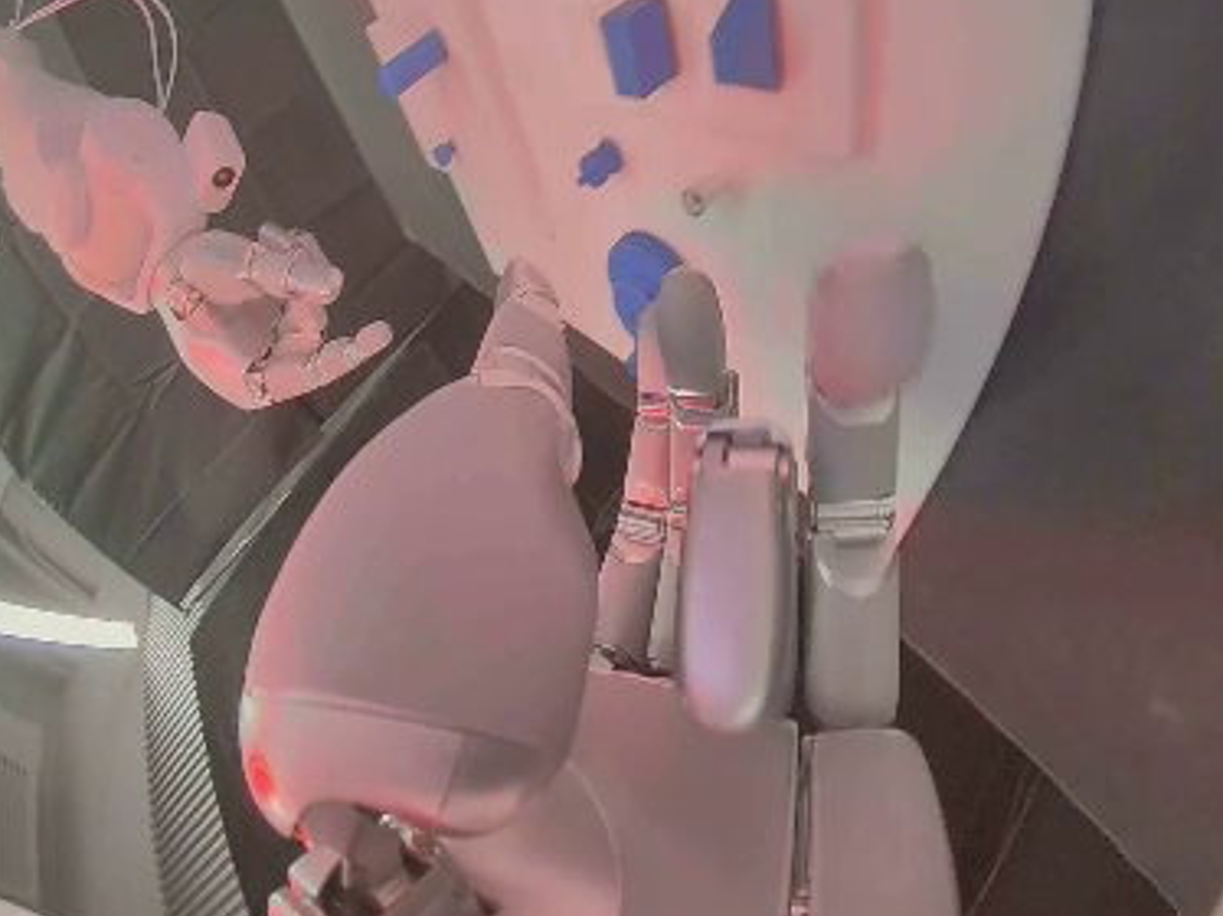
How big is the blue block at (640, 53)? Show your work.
Actual size ≈ 2.4 cm
Edge pixels: (630, 0), (648, 93)
Apparent size = √((648 - 630)² + (93 - 0)²) = 95 px
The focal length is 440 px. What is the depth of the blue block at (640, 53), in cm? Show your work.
Distance from the camera = focal length × actual size / apparent size = 440 × 2.4 / 95 = 11.1 cm
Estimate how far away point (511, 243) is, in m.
0.360
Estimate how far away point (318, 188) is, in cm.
95.9
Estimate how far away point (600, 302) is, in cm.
29.4
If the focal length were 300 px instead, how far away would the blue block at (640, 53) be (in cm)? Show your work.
Distance from the camera = focal length × actual size / apparent size = 300 × 2.4 / 95 = 7.6 cm
